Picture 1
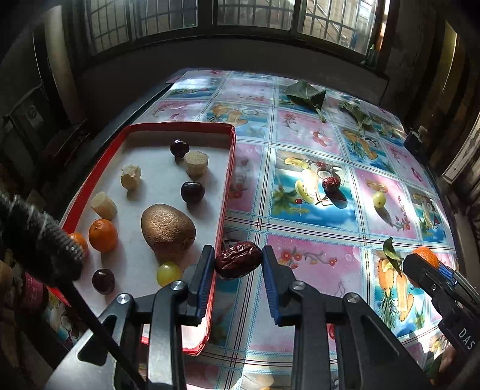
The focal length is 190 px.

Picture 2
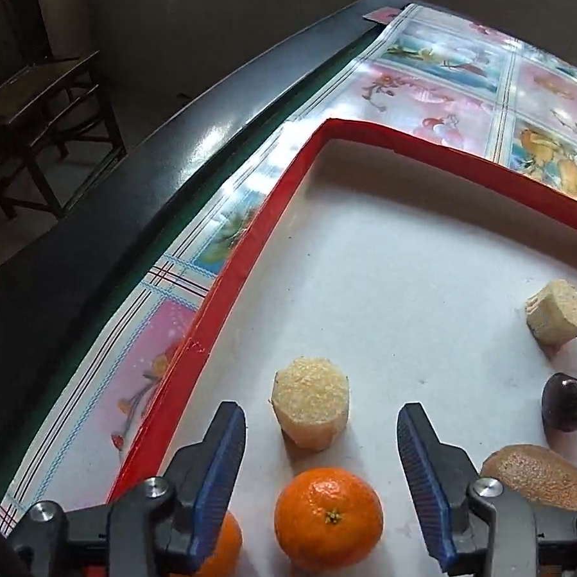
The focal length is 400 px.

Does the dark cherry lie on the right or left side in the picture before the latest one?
left
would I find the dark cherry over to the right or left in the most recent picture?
right
